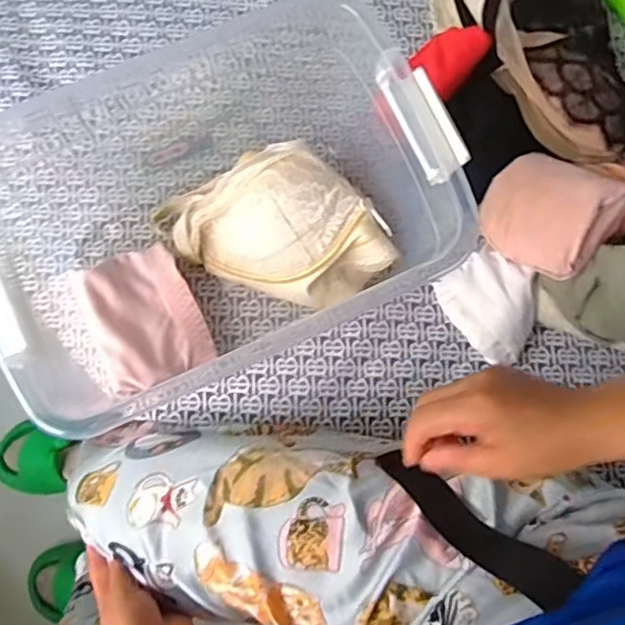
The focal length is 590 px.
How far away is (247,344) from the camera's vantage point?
0.568 meters

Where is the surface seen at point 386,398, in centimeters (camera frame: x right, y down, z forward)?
(7.1, 8.2, 56.9)

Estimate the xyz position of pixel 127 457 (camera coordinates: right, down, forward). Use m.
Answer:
(-0.155, 0.122, 0.499)

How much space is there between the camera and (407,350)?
0.577 meters

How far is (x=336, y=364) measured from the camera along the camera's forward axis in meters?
0.566

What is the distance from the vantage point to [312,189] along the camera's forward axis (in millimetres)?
501

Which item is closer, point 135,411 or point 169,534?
point 169,534

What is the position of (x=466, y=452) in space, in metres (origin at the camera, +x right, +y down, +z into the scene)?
(0.100, 0.092, 0.387)

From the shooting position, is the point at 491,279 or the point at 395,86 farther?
the point at 491,279

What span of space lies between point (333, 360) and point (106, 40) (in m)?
0.412

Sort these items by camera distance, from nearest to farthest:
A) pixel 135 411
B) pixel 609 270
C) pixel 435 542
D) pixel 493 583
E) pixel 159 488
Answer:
pixel 493 583 < pixel 435 542 < pixel 159 488 < pixel 609 270 < pixel 135 411

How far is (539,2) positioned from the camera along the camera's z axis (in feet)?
1.923

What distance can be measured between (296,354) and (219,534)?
0.183 metres

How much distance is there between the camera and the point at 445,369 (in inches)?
22.75

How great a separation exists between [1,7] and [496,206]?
0.555 m

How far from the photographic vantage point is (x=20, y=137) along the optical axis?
60.2 centimetres

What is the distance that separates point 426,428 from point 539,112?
13.29 inches

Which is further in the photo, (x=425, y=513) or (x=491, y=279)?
(x=491, y=279)

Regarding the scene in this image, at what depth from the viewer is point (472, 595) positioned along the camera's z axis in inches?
15.14

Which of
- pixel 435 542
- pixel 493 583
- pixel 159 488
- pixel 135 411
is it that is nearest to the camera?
pixel 493 583

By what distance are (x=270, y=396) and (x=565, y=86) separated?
389 millimetres

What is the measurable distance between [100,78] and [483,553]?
22.44 inches

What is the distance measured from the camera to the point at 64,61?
0.620m
